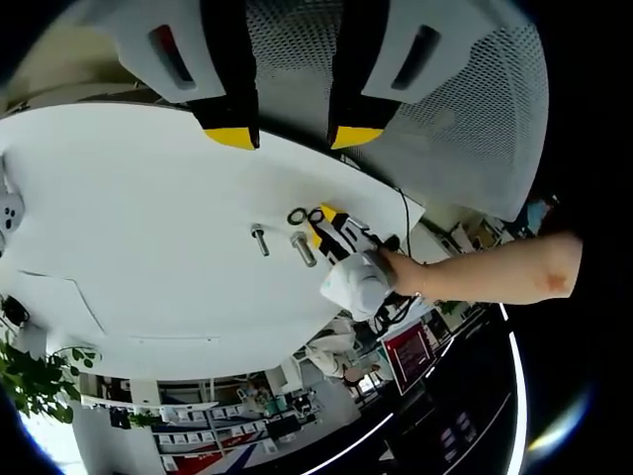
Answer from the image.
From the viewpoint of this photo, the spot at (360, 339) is 2831 mm away.
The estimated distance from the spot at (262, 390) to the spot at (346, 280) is 4663 mm.
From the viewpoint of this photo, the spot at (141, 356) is 489 mm away.
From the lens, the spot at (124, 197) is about 201 mm away.
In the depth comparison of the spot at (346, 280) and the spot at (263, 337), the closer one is the spot at (346, 280).
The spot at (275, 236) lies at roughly 368 mm from the camera.
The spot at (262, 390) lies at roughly 3522 mm from the camera.
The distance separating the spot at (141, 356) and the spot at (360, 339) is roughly 2986 mm.
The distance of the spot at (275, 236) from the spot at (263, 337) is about 491 mm.
